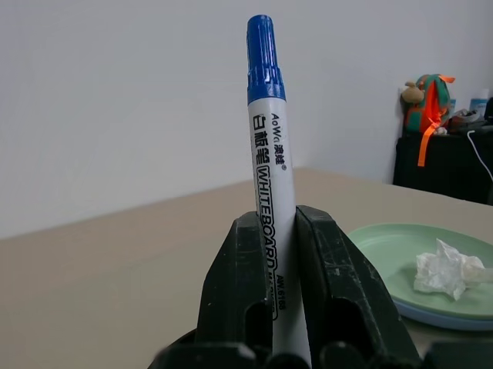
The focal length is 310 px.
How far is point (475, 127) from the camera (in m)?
0.972
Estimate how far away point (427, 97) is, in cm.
101.2
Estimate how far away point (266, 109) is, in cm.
9.8
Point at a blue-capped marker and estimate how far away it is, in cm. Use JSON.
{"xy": [271, 153], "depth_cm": 9.6}
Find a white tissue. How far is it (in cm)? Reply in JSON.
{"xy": [449, 272], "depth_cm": 30.1}
